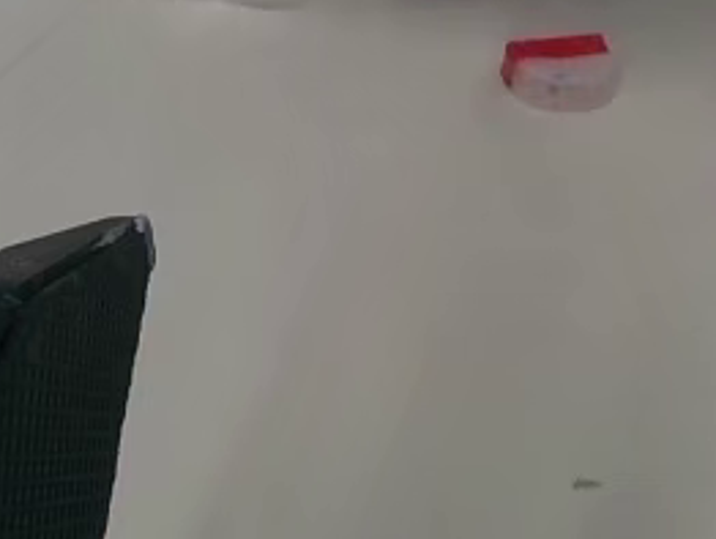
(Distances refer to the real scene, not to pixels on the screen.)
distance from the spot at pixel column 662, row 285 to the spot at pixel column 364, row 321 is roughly 8 cm
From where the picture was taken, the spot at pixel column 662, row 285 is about 28 cm away.
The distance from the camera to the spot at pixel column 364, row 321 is 28 cm.
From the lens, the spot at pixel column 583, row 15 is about 36 cm away.
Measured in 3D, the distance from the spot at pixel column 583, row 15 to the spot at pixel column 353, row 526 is 21 cm.
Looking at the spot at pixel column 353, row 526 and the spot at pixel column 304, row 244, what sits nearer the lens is the spot at pixel column 353, row 526.
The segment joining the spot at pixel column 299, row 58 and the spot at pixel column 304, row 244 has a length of 9 cm.
